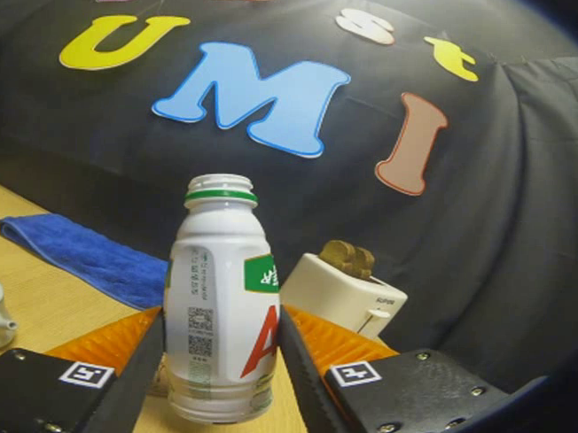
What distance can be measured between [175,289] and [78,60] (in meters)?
0.836

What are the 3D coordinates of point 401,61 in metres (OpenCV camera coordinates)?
(0.328, -0.438, 0.618)

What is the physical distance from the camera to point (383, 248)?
23.82 inches

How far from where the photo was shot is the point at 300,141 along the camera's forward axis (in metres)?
0.582

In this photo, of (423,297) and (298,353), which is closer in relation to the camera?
(298,353)

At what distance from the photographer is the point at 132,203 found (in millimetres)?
562

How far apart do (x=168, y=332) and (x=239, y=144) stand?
20.09 inches

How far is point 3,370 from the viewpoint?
42 millimetres

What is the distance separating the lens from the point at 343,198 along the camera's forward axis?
0.592 meters

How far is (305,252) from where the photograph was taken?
58.8cm

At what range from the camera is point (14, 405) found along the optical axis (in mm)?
31

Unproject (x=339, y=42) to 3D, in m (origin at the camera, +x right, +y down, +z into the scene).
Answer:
(0.169, -0.482, 0.609)

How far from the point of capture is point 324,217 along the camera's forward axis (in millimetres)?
590

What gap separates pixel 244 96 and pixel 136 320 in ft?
1.899

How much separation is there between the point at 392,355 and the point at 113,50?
884 mm

